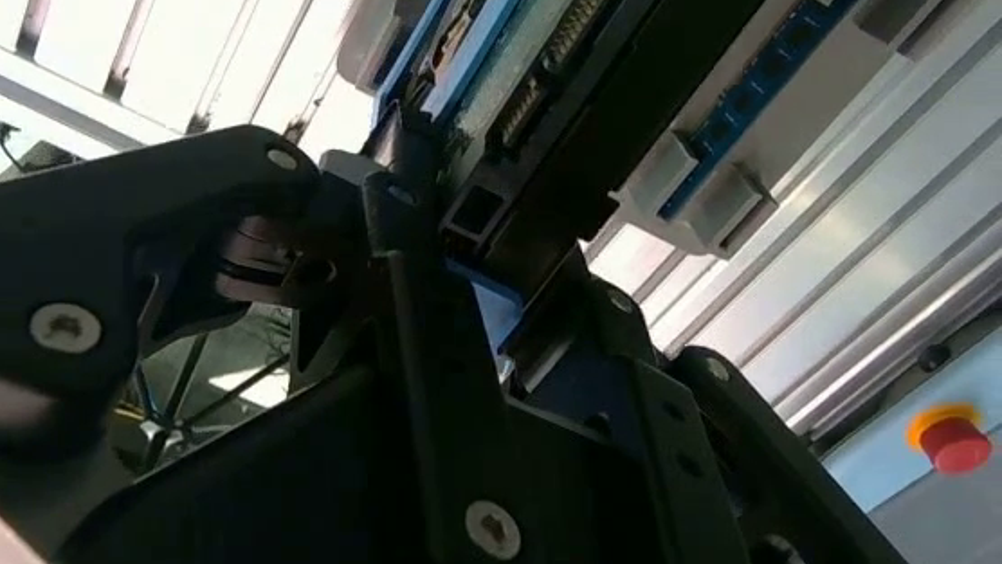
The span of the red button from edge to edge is 0.028 meters.
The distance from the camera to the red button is 0.364 meters.
